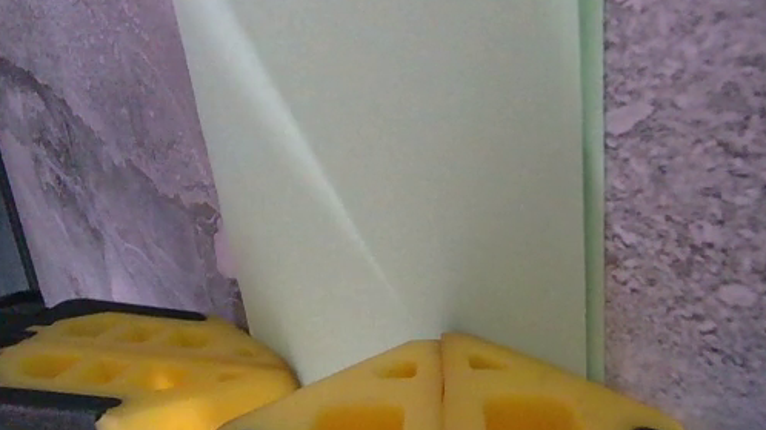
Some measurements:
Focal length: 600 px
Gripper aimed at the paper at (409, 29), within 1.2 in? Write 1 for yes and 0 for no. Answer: 0
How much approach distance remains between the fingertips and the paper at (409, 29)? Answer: approx. 10 mm
